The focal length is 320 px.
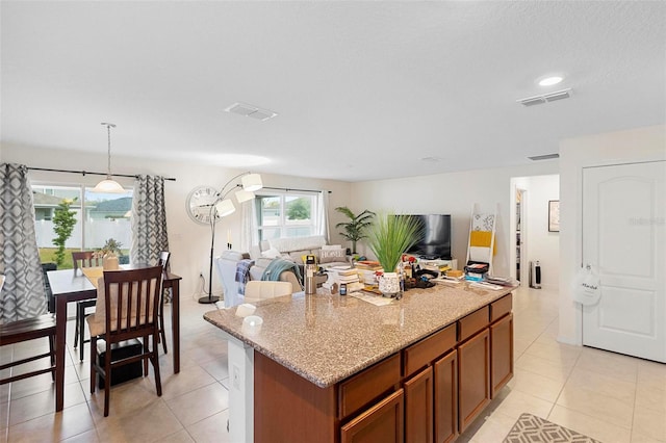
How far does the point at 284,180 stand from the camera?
7.02 meters

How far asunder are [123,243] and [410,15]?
210 inches

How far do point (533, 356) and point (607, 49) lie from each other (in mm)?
2854

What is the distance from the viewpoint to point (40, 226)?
174 inches

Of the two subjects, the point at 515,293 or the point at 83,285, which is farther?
the point at 515,293

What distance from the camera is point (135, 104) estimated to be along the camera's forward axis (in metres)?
2.65

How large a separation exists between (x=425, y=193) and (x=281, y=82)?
5.36 m

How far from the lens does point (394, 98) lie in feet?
8.34

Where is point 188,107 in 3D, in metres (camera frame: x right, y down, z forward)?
(-1.23, -0.97, 2.73)

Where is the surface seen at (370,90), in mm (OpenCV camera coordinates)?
(284, -976, 2398)

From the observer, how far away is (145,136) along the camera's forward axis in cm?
368

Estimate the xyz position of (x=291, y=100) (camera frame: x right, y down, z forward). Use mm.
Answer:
(-331, -976, 2584)

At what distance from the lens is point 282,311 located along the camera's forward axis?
1.95 meters

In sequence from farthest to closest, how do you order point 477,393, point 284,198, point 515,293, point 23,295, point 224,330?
point 284,198 > point 515,293 > point 23,295 > point 477,393 > point 224,330

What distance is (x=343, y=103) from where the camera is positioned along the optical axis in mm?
2652

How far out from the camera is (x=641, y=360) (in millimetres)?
3215

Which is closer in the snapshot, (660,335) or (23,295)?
(660,335)

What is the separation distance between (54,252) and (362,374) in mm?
5183

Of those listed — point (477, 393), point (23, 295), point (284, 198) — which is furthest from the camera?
point (284, 198)

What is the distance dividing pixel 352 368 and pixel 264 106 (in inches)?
88.3

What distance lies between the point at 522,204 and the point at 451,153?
2.93 metres

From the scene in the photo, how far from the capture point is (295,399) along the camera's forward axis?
1.37m
